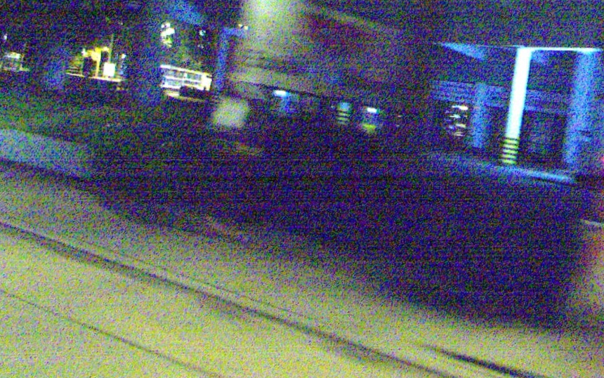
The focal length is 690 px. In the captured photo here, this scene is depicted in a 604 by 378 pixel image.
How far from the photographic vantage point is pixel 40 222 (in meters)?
8.52

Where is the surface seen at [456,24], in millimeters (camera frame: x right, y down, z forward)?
(6652, -6865, 29089)

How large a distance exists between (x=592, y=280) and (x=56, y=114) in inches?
428

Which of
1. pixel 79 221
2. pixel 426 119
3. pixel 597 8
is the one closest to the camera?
pixel 79 221

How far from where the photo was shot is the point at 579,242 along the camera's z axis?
9.89 metres

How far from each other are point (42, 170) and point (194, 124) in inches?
119

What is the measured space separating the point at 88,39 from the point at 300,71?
7521 mm

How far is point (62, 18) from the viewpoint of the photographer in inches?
604

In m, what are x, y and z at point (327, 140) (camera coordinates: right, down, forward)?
(0.49, -0.83, 12.65)

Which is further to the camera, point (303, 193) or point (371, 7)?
point (371, 7)

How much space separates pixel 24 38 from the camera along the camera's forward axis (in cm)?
1610

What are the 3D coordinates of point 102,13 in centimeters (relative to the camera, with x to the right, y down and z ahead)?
(-429, -375, 1631)

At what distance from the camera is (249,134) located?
8.20 meters

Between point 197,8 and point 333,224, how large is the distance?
30.4 meters

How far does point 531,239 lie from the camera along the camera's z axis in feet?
32.1

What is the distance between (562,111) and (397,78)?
30.9 metres

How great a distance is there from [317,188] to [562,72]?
32249 mm

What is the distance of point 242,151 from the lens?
791cm

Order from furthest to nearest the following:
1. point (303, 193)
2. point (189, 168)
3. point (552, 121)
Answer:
point (552, 121) → point (303, 193) → point (189, 168)

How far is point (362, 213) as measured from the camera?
10.8 meters

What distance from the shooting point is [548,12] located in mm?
25854

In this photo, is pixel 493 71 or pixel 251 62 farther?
pixel 493 71
